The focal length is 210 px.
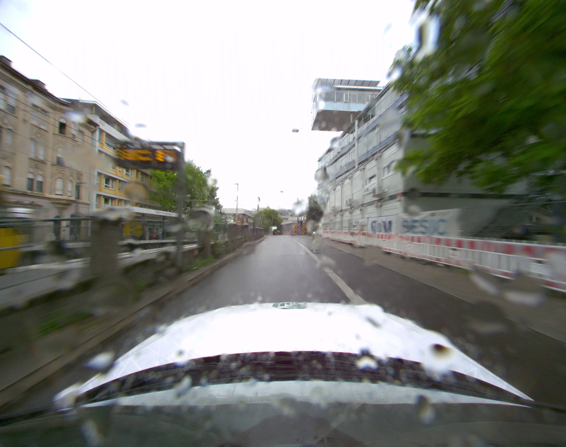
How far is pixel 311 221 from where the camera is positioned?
62.3 metres

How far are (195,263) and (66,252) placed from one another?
4052mm

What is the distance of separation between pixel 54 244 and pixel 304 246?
42.2 ft

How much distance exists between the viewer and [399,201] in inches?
406

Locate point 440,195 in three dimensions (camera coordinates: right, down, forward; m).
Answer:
(7.34, -1.25, 10.10)

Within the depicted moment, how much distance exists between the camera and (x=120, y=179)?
3729cm

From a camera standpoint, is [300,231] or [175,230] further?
[300,231]

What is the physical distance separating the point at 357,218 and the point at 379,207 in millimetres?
3105

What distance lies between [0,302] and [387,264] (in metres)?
8.77

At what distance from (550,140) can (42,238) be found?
9.68m

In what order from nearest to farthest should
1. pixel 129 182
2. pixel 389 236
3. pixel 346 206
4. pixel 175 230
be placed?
pixel 175 230 < pixel 389 236 < pixel 346 206 < pixel 129 182

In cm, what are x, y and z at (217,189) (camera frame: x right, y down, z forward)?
(-1830, -845, 5543)

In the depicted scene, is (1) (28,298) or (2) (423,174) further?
(2) (423,174)

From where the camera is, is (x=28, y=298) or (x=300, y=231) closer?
(x=28, y=298)

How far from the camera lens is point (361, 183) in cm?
1512

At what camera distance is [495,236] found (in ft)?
29.1

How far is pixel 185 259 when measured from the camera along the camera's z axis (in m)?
6.45

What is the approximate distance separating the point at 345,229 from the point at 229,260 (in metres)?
11.3

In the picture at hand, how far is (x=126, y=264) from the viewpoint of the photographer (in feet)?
13.0

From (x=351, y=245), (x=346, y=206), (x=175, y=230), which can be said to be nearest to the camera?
(x=175, y=230)

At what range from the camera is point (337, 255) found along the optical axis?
34.0ft

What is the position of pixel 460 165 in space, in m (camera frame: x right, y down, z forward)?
(8.35, -2.69, 10.17)

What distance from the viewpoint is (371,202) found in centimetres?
1340
